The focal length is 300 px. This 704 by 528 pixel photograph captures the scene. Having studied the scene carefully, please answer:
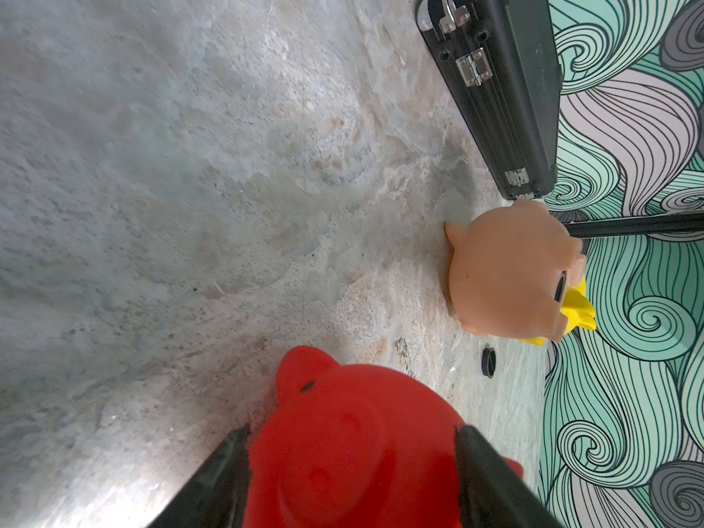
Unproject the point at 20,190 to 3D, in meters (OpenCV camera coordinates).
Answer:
(-0.104, -0.022, 0.091)

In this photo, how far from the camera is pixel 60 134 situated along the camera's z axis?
98 millimetres

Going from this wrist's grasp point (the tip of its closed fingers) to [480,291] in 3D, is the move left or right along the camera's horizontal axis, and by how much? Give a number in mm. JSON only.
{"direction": "right", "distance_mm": 117}

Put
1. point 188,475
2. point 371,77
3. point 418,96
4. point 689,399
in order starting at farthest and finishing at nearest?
point 689,399
point 418,96
point 371,77
point 188,475

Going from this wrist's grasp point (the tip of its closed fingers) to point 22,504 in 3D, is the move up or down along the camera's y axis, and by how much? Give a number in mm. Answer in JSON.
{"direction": "down", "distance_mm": 19}

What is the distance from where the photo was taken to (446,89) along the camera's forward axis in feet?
1.014

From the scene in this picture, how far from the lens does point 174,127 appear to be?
0.124m

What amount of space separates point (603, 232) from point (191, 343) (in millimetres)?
976

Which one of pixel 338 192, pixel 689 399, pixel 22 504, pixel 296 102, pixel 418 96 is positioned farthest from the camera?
pixel 689 399

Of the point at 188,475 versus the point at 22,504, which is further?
the point at 188,475

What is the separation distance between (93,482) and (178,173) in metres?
0.113

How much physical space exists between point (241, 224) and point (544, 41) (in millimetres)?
429

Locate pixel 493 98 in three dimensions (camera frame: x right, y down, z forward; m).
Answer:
(0.144, -0.158, 0.307)

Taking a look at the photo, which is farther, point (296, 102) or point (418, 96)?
point (418, 96)

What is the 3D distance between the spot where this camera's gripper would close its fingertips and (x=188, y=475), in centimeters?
8.3

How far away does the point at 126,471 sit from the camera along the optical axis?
109mm

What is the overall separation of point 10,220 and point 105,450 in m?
0.080

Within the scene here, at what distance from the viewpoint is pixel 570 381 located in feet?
2.368

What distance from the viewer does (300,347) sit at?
0.536ft

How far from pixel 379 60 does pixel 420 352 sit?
228 mm

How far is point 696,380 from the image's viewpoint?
2.010 feet

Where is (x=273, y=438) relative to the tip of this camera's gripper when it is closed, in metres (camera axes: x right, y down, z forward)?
(-0.026, 0.006, 0.009)

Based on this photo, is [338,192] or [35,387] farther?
[338,192]

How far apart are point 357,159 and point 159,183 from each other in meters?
0.126

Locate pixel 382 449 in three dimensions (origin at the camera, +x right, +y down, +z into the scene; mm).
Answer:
(10, 56, 95)

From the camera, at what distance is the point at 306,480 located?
9.3 centimetres

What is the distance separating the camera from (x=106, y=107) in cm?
10.7
